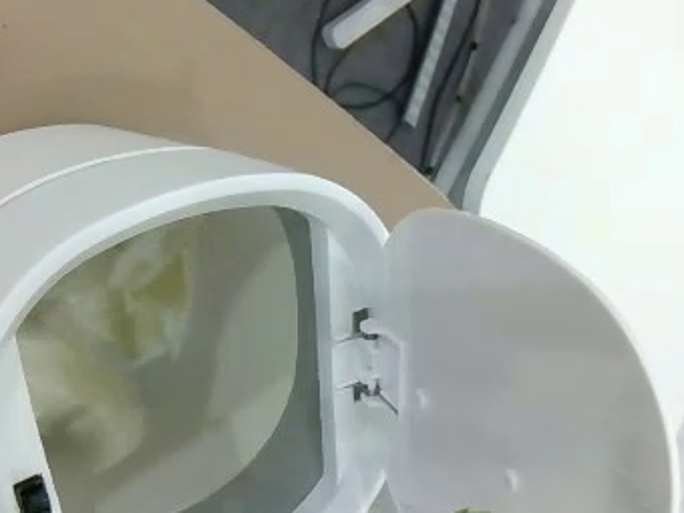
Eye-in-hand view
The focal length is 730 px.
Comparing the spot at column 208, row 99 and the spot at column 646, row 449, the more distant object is the spot at column 208, row 99.
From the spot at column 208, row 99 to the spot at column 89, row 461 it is 16.6 centimetres.
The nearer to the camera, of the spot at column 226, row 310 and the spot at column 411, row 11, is the spot at column 226, row 310.
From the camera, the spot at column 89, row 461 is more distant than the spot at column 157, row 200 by 14.6 centimetres.
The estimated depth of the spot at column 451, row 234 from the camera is 16.7 centimetres.
